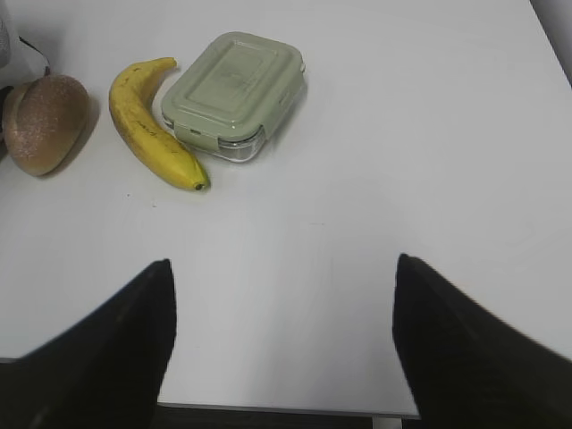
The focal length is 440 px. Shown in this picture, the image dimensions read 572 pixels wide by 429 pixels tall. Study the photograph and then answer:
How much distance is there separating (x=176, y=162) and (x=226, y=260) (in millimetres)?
101

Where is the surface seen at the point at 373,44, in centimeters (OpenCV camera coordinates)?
(10.3, -18.7, 53.5)

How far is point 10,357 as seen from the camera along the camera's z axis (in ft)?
1.092

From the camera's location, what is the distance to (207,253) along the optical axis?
1.244ft

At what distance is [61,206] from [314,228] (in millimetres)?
236

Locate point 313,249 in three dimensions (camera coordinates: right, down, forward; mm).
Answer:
(22, 45, 379)

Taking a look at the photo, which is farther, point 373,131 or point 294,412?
point 373,131

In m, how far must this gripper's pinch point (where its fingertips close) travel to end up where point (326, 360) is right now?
0.228

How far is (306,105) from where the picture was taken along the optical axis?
478 mm

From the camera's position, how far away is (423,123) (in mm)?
459

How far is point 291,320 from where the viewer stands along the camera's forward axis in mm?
344

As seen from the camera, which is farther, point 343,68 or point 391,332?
point 343,68

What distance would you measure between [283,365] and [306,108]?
0.882ft

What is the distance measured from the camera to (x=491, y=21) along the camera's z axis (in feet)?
1.820

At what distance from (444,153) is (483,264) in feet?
0.401

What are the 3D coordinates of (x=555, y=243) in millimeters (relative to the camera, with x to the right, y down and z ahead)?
(225, 38, 373)

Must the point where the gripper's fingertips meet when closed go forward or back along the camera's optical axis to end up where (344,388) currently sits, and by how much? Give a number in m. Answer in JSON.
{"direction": "forward", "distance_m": 0.194}

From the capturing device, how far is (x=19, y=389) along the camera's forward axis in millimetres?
65

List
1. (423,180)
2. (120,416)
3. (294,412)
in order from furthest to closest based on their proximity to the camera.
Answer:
1. (423,180)
2. (294,412)
3. (120,416)

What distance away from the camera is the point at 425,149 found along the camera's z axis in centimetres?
43.8

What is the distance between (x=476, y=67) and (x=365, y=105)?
5.68 inches

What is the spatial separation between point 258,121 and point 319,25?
23.5 centimetres

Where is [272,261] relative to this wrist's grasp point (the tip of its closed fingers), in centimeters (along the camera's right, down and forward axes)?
(-1.2, 2.8, 25.2)

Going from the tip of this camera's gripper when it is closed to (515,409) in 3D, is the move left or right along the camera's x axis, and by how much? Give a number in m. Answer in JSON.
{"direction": "right", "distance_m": 0.033}

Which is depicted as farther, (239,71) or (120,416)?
(239,71)

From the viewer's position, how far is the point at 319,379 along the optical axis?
1.046 feet

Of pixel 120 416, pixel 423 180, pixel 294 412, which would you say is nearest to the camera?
pixel 120 416
